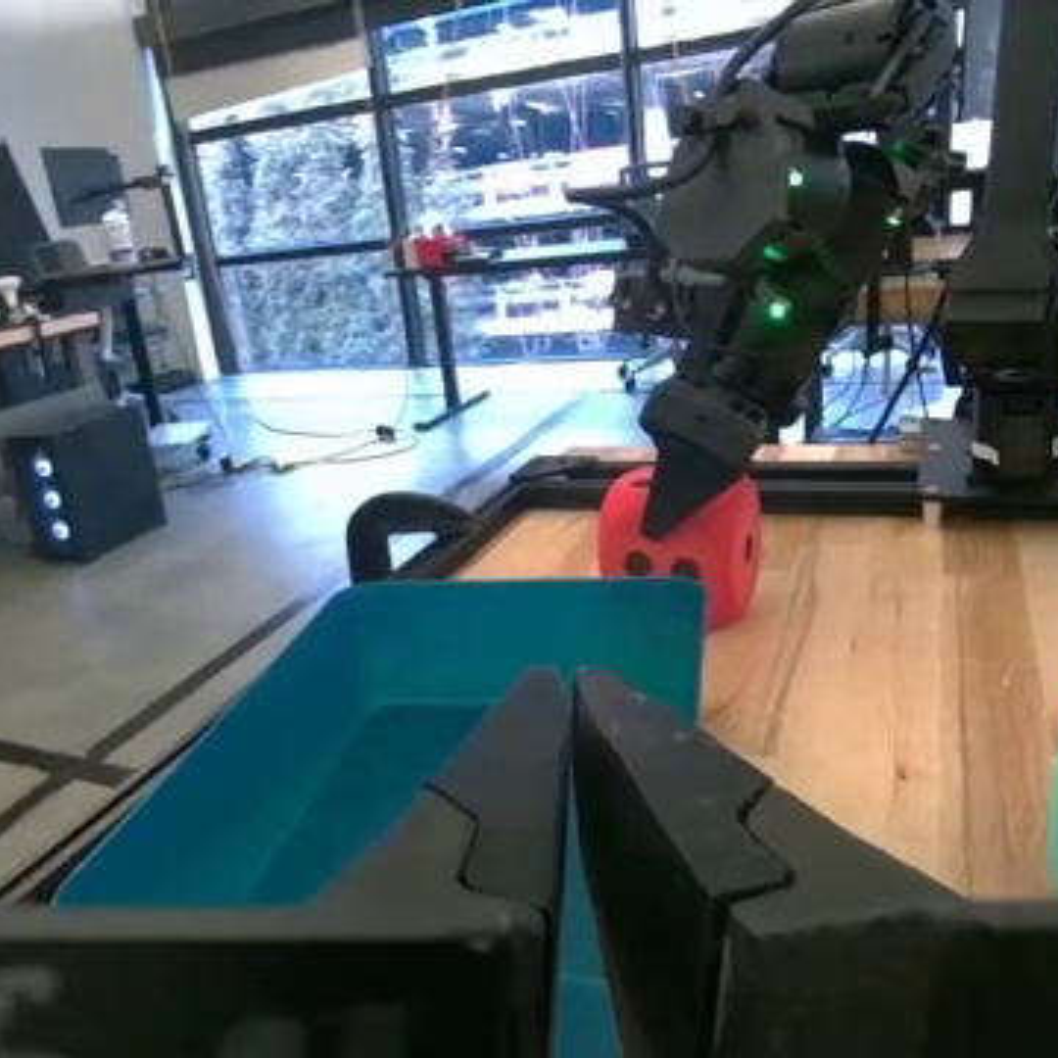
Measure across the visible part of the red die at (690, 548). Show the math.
Real size: about 9.3 cm
Endpoints: (600, 538), (758, 557)
Size in pixels = sqrt((758 - 600)^2 + (557 - 538)^2) = 159 px
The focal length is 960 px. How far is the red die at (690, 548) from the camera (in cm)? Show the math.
Distance from the camera = focal length * real size / size in pixels = 960 * 9.3 / 159 = 56.2 cm
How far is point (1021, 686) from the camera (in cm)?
45.1
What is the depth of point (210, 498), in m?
4.101
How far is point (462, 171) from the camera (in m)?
4.723
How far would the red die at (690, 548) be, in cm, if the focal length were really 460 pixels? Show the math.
Distance from the camera = focal length * real size / size in pixels = 460 * 9.3 / 159 = 26.9 cm
